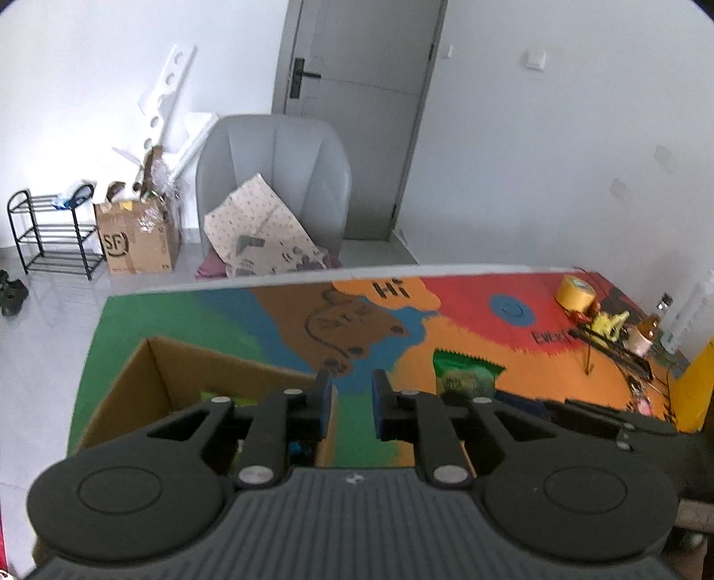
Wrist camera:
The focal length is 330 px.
Prompt: Pixel (x=354, y=437) — depth?
Response: 1.0 feet

Prompt: Depth estimate for pixel (x=170, y=141), please.
Response: 4.7 feet

Prompt: Judge whether pixel (x=463, y=330) lies more than 0.88 feet away from the camera. (Y/N)
Response: Y

